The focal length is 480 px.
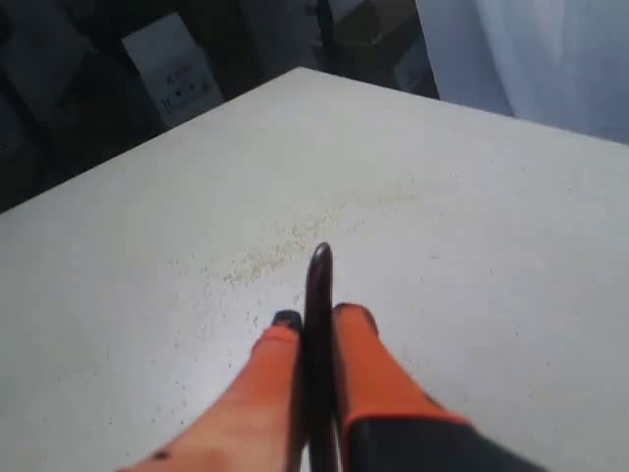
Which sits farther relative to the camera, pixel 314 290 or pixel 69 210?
pixel 69 210

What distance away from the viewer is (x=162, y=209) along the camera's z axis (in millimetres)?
560

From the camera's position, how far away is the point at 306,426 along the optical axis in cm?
10.7

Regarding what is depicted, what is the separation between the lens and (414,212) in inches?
17.91

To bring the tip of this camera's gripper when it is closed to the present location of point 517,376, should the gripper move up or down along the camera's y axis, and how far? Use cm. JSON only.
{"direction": "down", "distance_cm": 6.6}

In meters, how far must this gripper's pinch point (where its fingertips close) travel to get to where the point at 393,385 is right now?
0.040

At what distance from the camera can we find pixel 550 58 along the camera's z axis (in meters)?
0.641

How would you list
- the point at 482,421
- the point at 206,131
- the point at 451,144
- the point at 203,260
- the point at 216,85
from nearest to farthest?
the point at 482,421, the point at 203,260, the point at 451,144, the point at 206,131, the point at 216,85

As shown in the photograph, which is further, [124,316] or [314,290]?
[124,316]

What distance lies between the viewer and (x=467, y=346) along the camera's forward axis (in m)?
0.329

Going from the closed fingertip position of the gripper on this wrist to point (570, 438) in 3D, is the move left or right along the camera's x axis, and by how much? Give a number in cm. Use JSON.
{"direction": "right", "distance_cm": 14.0}

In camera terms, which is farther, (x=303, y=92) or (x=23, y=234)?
(x=303, y=92)

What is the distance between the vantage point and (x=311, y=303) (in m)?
0.115

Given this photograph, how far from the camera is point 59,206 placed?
0.625m

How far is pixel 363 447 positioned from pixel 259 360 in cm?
3.1

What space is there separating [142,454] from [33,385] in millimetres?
134

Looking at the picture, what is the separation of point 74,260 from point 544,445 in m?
0.463

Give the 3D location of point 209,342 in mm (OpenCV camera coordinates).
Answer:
(-81, 99, 382)

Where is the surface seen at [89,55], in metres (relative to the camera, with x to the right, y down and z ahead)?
(-0.573, -0.412, 1.254)

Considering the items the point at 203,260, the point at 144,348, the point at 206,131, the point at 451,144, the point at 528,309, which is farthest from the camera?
the point at 206,131

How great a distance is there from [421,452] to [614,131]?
2.276 ft

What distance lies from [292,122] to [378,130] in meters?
0.134

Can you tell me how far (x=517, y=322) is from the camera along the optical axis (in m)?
0.336

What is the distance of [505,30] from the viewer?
67.1cm

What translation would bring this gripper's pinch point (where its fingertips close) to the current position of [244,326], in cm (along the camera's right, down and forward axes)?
(-5.7, 5.5, 26.7)

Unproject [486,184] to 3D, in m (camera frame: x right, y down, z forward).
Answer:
(0.166, -0.031, 0.466)
